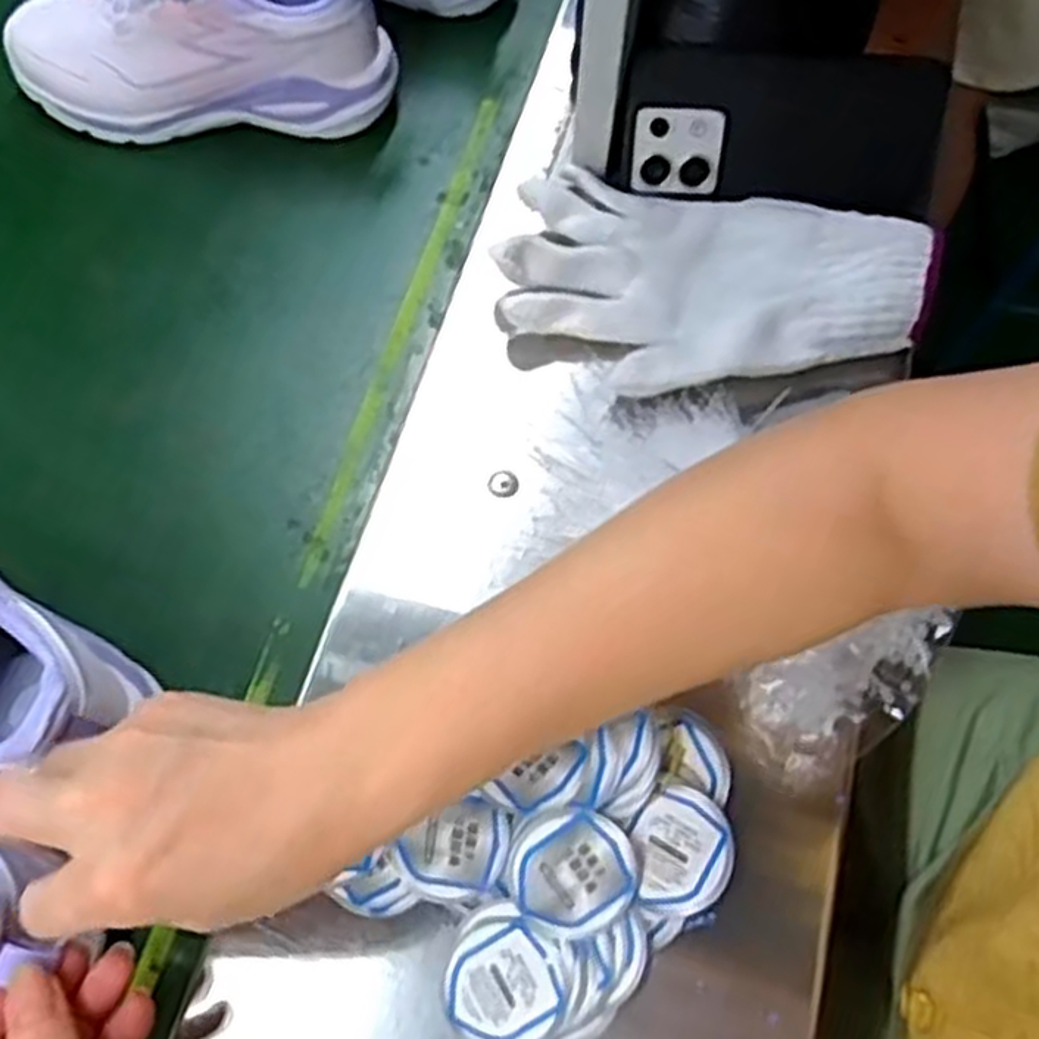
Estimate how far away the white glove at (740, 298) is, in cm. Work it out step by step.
Opposite edges: (492, 253), (916, 323)
Physical size parallel to the image plane ≈ 21.6 cm
Apparent size = √((916 - 492)² + (323 - 253)²) = 430 px
Focal length ≈ 1050 px
Distance = focal length × physical size / apparent size = 1050 × 21.6 / 430 = 52.7 cm
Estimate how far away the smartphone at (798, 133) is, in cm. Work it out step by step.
Opposite edges: (622, 106), (938, 139)
Physical size parallel to the image plane ≈ 16.4 cm
Apparent size = √((938 - 622)² + (139 - 106)²) = 318 px
Distance = focal length × physical size / apparent size = 1050 × 16.4 / 318 = 54.2 cm
